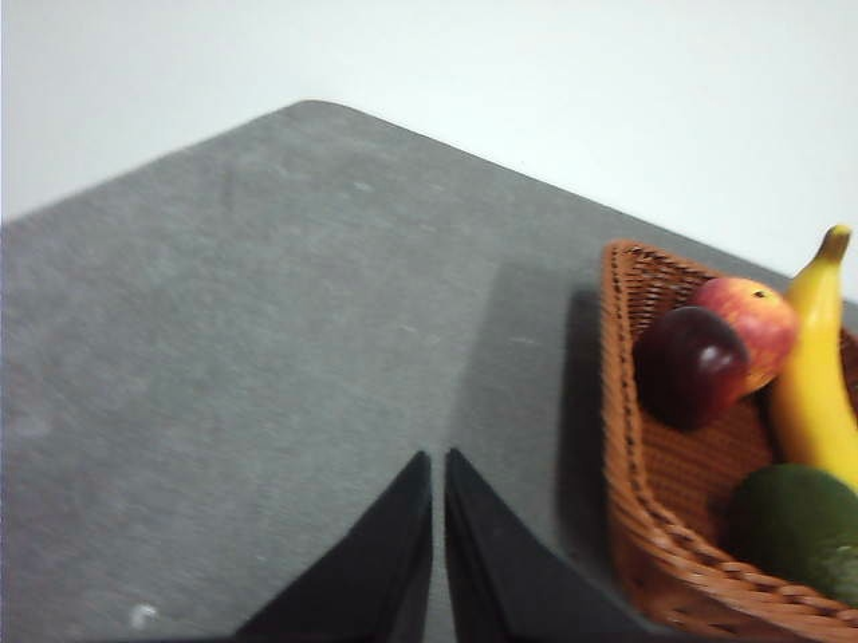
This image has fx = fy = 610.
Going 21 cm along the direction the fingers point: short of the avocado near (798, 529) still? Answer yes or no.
No.
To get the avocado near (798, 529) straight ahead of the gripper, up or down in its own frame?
Down.
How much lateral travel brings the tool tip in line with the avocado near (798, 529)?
14.3 cm right.
